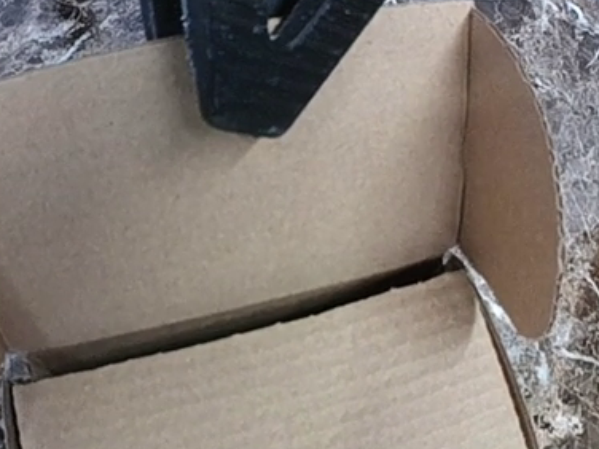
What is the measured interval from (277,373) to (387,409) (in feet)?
0.08

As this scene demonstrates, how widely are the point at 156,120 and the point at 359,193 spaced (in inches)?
1.63

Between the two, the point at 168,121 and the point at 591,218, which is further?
the point at 591,218

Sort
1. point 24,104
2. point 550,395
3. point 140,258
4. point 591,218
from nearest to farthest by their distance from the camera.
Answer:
1. point 24,104
2. point 140,258
3. point 550,395
4. point 591,218

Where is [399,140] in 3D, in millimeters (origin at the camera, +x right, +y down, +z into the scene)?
(19, -16, 102)

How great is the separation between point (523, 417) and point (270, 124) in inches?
3.20

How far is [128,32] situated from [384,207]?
0.24m

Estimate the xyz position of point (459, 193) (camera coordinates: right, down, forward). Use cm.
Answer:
(3.4, -0.6, 11.2)

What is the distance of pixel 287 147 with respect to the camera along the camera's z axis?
0.10 meters

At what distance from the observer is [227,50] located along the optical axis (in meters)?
0.07

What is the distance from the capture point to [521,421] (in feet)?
0.35

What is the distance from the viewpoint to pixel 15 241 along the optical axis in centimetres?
9.0

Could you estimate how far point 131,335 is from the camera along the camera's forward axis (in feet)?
0.36

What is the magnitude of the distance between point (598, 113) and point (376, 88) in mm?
265

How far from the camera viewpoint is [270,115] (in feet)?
0.27

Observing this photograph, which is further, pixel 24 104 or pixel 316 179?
pixel 316 179

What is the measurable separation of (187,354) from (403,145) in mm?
60

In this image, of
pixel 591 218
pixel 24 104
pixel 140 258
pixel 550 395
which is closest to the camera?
pixel 24 104

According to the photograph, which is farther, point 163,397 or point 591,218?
point 591,218

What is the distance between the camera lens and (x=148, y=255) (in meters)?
0.10

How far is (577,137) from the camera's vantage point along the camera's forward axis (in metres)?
0.28

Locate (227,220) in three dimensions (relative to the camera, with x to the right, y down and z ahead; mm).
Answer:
(-14, -1, 102)

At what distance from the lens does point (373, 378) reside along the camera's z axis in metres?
0.11
